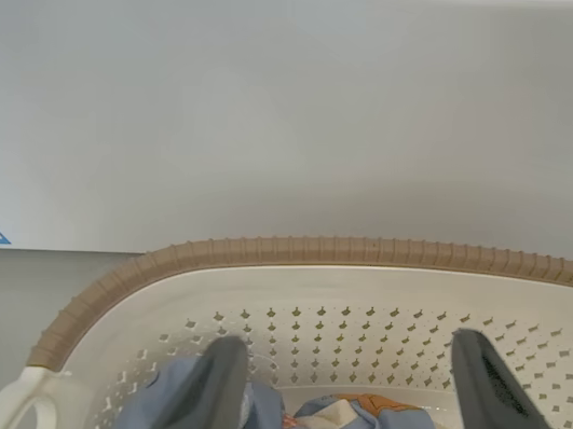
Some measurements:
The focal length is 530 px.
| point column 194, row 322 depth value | 25 cm. |
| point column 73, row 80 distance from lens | 21 cm. |
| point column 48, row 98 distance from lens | 22 cm. |
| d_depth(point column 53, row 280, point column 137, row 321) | 13 cm. |
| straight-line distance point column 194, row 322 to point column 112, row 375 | 4 cm. |
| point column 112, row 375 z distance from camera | 22 cm. |
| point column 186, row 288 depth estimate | 23 cm. |
